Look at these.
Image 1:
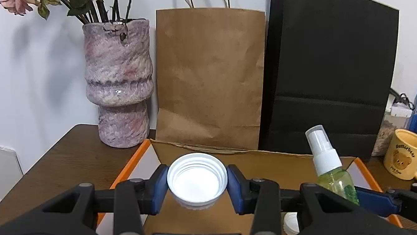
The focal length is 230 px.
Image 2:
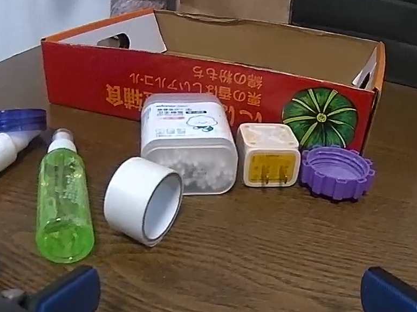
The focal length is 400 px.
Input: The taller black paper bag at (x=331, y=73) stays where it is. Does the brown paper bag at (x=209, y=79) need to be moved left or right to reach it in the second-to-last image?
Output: Right
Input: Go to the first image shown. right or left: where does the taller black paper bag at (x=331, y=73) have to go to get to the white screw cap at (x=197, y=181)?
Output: Left
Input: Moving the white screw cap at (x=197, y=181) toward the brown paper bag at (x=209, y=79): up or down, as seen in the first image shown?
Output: Up
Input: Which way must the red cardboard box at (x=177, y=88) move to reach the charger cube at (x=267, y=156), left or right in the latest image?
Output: Right
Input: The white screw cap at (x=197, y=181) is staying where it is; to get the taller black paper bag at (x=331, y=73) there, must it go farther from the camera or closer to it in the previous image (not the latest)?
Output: Closer
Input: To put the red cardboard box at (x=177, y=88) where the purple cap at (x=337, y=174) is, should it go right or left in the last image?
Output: Right
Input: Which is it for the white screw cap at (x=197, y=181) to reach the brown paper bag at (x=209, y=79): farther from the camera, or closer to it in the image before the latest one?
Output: Farther
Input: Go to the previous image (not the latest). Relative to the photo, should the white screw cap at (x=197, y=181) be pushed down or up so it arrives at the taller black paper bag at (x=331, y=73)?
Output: Up
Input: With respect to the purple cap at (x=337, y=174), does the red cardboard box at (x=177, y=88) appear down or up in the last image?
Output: Up
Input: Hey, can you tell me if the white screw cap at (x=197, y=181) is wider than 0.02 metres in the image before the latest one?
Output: Yes
